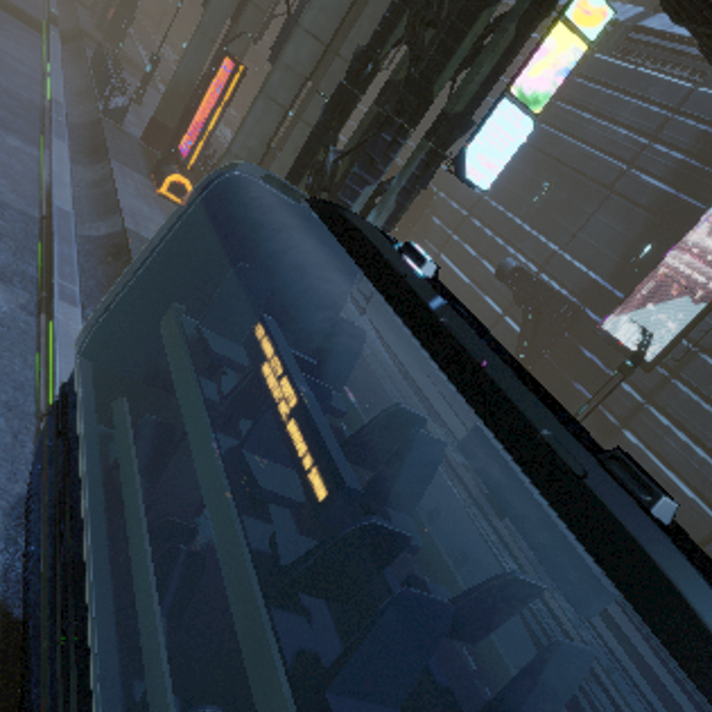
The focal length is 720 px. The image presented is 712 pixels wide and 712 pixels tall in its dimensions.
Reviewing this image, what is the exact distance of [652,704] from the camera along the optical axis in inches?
624

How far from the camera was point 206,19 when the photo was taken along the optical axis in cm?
3026

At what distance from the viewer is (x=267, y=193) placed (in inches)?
309

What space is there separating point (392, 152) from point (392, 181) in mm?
688

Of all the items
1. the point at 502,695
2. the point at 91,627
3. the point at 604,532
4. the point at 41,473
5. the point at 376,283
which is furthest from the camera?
the point at 41,473

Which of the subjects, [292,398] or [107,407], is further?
[107,407]

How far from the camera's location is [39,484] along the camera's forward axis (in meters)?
7.55

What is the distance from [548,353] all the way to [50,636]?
2384cm

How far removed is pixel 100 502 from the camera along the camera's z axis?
19.5ft

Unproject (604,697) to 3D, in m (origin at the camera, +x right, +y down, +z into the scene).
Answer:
(4.92, 6.94, 14.68)

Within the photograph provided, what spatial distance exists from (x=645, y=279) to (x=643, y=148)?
5663 millimetres

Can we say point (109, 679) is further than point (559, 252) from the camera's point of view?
No

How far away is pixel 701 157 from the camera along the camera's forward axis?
86.0ft

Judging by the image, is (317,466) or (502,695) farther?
(502,695)

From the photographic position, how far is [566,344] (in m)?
26.7

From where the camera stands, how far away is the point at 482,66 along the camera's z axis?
524 inches

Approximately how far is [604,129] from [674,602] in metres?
29.1

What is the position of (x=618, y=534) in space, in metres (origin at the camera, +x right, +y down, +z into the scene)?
(1.15, 0.83, 3.43)

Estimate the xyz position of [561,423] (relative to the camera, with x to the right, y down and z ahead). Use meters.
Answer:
(1.05, 0.40, 4.09)

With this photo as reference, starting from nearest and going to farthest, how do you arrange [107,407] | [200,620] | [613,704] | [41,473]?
[200,620] < [41,473] < [107,407] < [613,704]

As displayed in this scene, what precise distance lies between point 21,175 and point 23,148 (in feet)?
9.92

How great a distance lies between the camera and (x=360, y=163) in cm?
1346

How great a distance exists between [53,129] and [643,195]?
2015 centimetres
